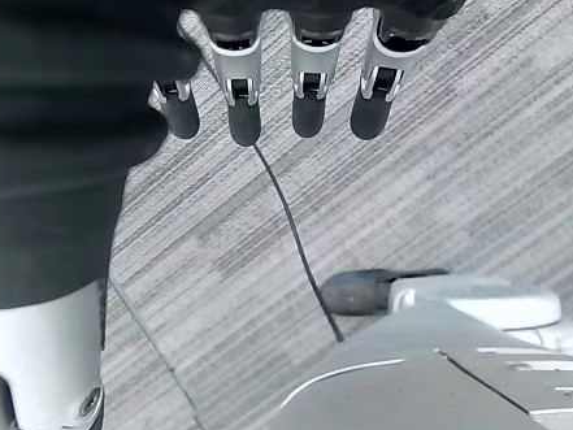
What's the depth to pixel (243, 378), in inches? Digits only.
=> 25.2
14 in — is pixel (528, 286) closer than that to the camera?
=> No.
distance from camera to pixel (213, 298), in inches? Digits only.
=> 25.3
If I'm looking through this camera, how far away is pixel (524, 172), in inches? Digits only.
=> 23.7
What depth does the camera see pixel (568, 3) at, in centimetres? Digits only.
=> 59.6
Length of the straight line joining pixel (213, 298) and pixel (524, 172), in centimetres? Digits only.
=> 47.2
